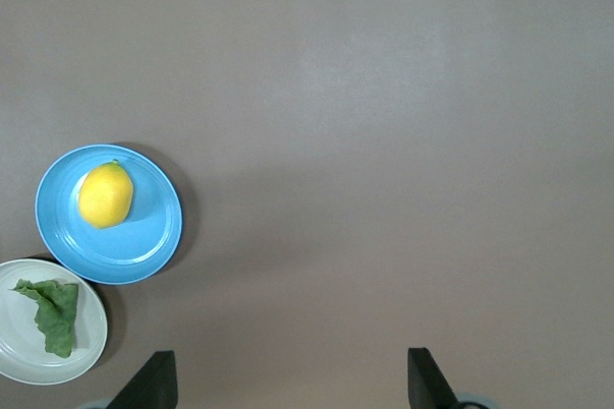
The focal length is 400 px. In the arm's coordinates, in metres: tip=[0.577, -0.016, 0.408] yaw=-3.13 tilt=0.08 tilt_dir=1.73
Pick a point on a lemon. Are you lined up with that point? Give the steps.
Lemon: at (107, 186)
Where the gripper would land: (304, 196)
Gap right in the picture ≈ -0.249 m
Gap up in the picture ≈ 0.027 m
Picture right, in the arm's axes = (cos(yaw), sin(yaw)) = (cos(-3.13), sin(-3.13)) = (-1.000, -0.012)
Picture up, in the arm's axes = (-sin(yaw), cos(yaw)) = (0.012, -1.000)
Move = gap right * picture right + gap up * picture up = -0.249 * (-1.000, -0.012) + 0.027 * (0.012, -1.000) = (0.249, -0.024) m
Target = tip + move = (0.577, -0.016) + (0.249, -0.024) = (0.826, -0.040) m
Distance to move = sqrt(0.249^2 + (-0.024)^2) = 0.250 m
Lined up (within 0.02 m)? 0.250 >= 0.02, so no
